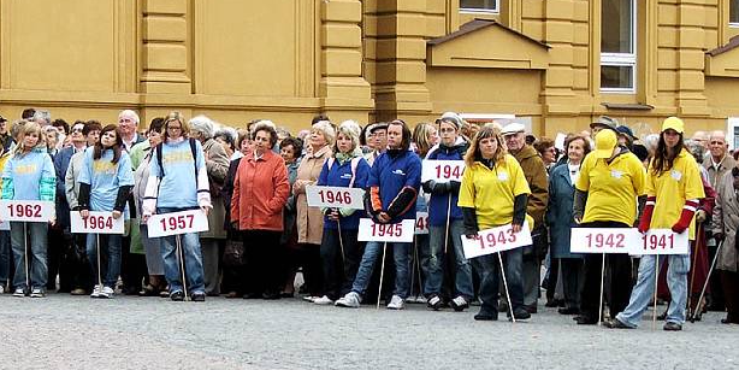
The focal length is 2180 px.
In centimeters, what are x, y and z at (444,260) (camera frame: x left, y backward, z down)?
(-73, -2110, 73)

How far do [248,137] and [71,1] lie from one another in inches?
392

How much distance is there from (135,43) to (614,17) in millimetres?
11371

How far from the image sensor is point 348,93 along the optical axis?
34.5 m

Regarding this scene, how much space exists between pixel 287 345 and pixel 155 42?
678 inches

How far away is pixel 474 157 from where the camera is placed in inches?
762

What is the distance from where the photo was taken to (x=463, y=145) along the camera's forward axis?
68.0ft

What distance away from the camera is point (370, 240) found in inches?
832

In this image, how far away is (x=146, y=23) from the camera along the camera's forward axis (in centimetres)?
3273

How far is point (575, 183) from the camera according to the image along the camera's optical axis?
63.8 feet

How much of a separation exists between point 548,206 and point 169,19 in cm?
1320

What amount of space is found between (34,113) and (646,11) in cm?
1627

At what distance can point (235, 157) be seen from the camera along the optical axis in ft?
74.5

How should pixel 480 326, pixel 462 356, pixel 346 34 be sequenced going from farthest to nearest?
pixel 346 34
pixel 480 326
pixel 462 356

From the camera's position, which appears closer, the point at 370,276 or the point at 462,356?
the point at 462,356

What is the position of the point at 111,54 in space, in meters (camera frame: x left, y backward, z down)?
(3.82, -32.38, -1.92)

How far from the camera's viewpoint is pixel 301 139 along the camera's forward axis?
2397 centimetres

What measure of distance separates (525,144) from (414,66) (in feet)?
51.6

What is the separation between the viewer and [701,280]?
1985 centimetres

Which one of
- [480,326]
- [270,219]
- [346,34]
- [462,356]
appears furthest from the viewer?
[346,34]

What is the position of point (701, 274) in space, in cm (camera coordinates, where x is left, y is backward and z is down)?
(-303, -1988, 81)

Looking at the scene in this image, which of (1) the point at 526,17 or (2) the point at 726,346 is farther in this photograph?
(1) the point at 526,17

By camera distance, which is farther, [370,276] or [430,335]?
[370,276]
